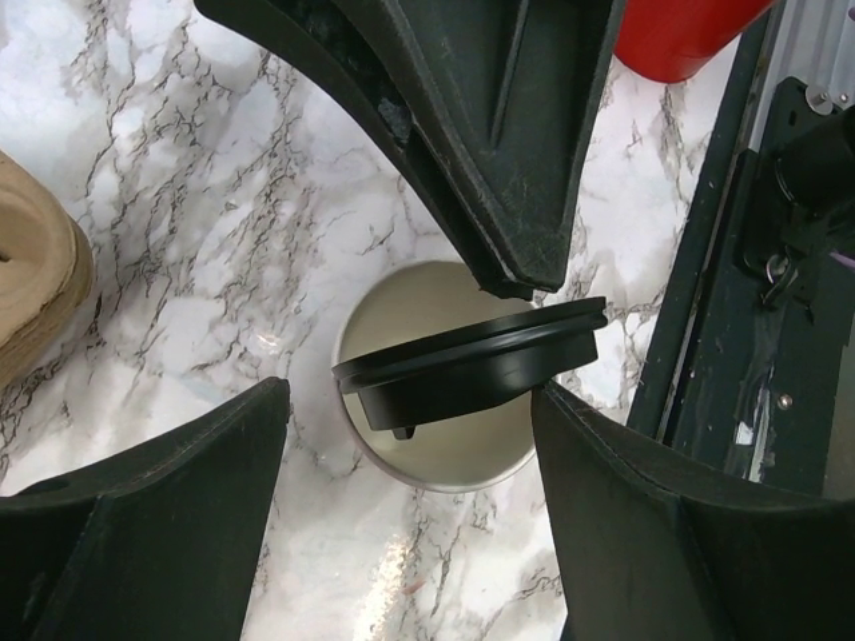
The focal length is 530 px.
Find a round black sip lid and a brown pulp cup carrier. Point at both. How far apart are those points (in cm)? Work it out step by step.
Round black sip lid: pixel (473, 367), depth ≈ 13.2 cm
Brown pulp cup carrier: pixel (46, 257), depth ≈ 20.1 cm
Difference across the image ≈ 16.4 cm
Depth difference = 20.1 - 13.2 = 6.9 cm
Total distance = √(difference across the image² + depth difference²) = √(16.4² + 6.9²) = 17.8 cm
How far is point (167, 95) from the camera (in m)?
0.298
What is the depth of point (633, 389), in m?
0.343
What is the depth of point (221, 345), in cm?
27.7
